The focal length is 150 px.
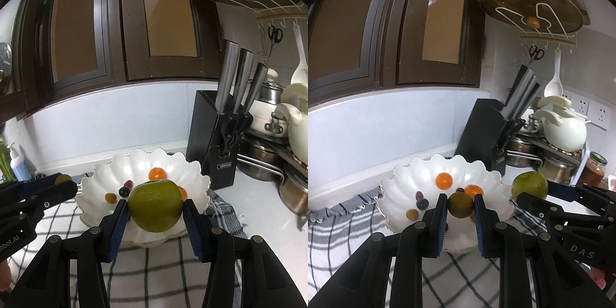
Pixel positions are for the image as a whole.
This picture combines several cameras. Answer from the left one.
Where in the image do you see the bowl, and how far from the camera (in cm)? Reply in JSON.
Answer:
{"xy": [191, 175], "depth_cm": 33.6}

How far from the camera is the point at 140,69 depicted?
1.344ft

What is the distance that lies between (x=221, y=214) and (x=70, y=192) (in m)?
0.287

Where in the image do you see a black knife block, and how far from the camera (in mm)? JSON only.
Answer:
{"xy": [217, 146], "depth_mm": 300}

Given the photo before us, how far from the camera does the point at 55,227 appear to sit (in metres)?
0.260

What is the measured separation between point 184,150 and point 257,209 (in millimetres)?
292

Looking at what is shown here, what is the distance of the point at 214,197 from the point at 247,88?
248mm

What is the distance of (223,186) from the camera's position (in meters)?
0.340

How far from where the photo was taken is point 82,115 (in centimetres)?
38.8

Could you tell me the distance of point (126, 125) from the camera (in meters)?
0.428

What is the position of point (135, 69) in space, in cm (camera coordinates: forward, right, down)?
(40.8, -5.9, -27.0)

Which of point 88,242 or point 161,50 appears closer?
point 88,242

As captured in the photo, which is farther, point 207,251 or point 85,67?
point 85,67

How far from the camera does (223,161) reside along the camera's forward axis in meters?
0.312

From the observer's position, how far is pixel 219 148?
0.301m

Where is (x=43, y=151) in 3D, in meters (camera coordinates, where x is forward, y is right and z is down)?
(0.409, -0.391, -0.015)

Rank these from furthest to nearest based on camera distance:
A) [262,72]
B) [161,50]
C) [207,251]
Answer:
[161,50]
[262,72]
[207,251]

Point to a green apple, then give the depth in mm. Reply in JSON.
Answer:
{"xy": [155, 204], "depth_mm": 105}

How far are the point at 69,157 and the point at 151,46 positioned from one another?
1.502 feet

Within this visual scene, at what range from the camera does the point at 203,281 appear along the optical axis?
15.3 centimetres
